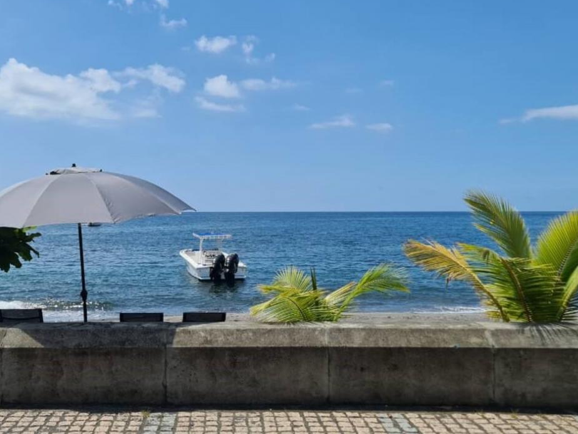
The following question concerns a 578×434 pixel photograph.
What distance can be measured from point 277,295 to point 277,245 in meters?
60.9

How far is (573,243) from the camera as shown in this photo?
5757mm

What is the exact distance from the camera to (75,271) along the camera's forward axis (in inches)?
1527

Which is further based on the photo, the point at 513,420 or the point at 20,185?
the point at 20,185

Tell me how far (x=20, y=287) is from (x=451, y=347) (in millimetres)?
29860

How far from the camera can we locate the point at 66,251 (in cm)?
5748

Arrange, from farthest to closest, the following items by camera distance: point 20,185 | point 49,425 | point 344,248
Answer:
point 344,248 > point 20,185 > point 49,425

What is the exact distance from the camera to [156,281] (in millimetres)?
34131

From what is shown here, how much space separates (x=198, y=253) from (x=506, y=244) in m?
32.0

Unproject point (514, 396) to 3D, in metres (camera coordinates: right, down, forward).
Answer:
(1.85, 1.47, 4.88)

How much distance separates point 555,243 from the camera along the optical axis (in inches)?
230

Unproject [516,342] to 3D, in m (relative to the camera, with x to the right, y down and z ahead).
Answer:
(1.87, 1.03, 4.90)

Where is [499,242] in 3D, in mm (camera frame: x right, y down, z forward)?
(2190, 265, 6186)

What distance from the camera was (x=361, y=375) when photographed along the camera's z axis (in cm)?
488

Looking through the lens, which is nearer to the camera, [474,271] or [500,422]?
[500,422]

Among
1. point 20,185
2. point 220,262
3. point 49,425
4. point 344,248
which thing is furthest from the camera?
point 344,248

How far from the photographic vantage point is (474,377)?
4.88m

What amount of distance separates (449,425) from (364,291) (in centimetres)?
187

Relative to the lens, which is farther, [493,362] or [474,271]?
[474,271]

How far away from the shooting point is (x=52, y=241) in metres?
77.7

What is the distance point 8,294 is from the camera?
2810cm

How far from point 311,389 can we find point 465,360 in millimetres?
1285

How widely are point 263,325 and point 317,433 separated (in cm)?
116
